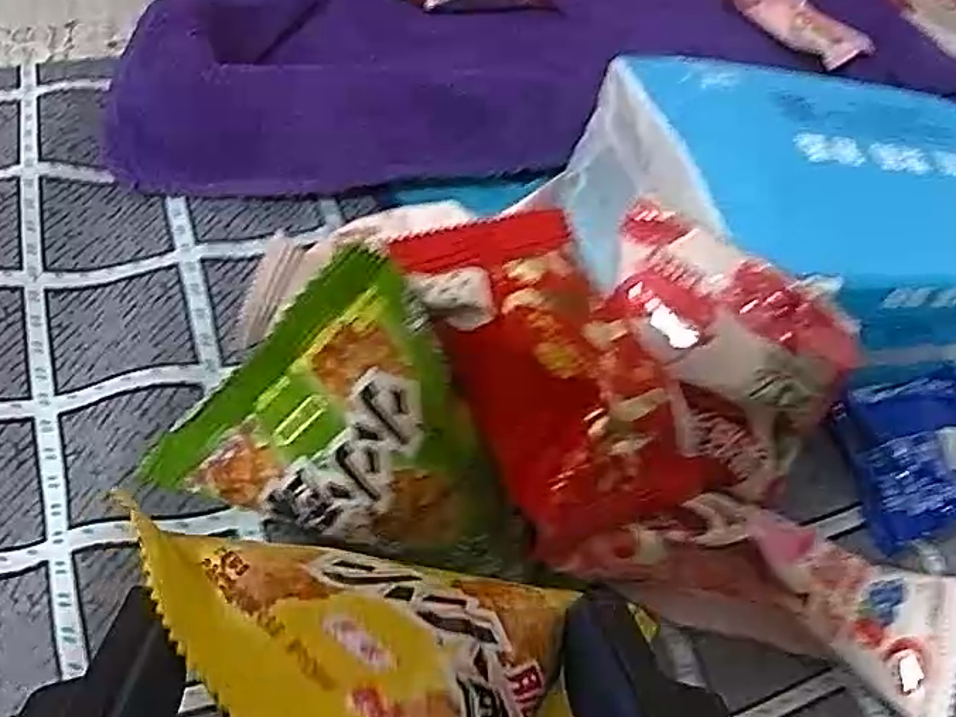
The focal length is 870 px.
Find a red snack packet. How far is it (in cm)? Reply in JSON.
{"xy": [573, 407], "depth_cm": 15.4}
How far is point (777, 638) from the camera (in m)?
0.180
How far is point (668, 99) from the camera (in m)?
0.210
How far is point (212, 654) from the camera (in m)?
0.090
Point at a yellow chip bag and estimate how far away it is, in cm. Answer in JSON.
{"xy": [400, 702], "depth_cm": 8.6}
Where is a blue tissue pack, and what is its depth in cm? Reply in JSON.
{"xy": [880, 191], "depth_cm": 20.1}
